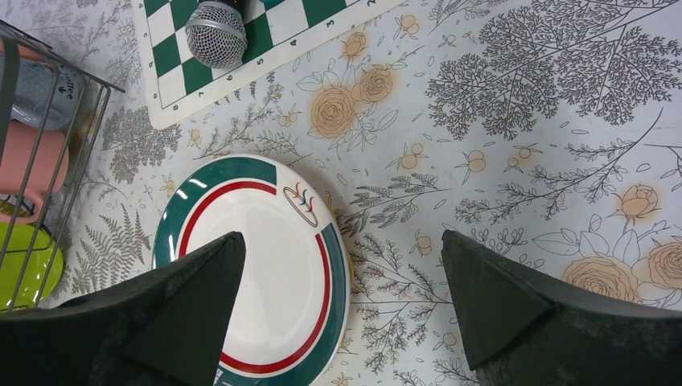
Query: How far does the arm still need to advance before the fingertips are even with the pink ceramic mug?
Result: 19 cm
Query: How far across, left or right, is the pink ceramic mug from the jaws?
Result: 33 cm to the left
